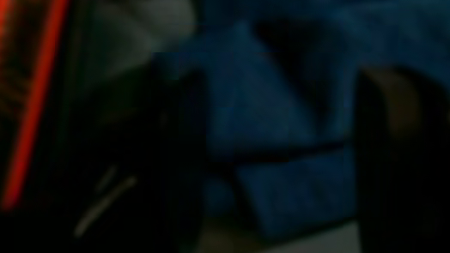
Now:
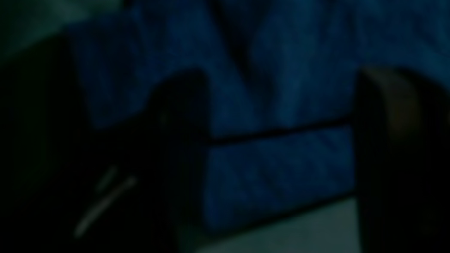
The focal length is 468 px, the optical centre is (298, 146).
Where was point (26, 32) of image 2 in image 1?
[117, 62]
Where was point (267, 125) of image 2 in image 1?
[318, 142]
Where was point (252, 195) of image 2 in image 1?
[304, 204]
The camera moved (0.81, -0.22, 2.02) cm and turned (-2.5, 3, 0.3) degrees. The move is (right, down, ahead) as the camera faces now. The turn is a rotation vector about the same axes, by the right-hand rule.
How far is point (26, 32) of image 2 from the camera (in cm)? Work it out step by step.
In image 1: (117, 62)
Lens distortion: small
Corrected for the turn = (117, 62) rotated by (2.5, -3, -0.3) degrees = (86, 40)
Shift in x = 86 - 26 = 60 px
Pixels from centre = 86 - 298 = -212 px
Depth = (focal length · move right - pixels from centre · move ahead) / shift = (468 · 0.81 - (-212) · 2.02) / 60 = (379.08 - (-428.24)) / 60 = 807.32 / 60 = 13.5 cm
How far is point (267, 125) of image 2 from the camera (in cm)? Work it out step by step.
In image 1: (318, 142)
Lens distortion: small
Corrected for the turn = (318, 142) rotated by (2.5, -3, -0.3) degrees = (293, 122)
Shift in x = 293 - 267 = 26 px
Pixels from centre = 293 - 298 = -5 px
Depth = (focal length · move right - pixels from centre · move ahead) / shift = (468 · 0.81 - (-5) · 2.02) / 26 = (379.08 - (-10.1)) / 26 = 389.18 / 26 = 15.0 cm
